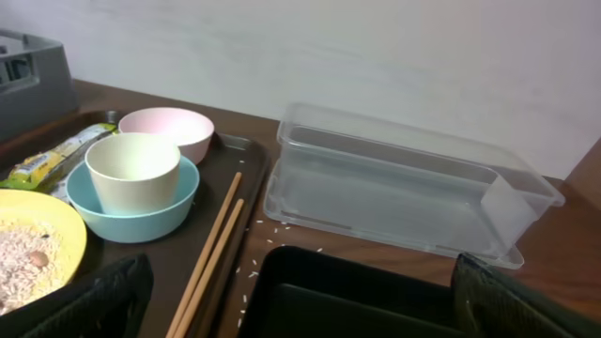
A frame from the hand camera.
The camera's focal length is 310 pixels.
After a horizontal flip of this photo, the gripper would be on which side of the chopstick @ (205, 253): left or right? left
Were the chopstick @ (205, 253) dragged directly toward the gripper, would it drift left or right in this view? right
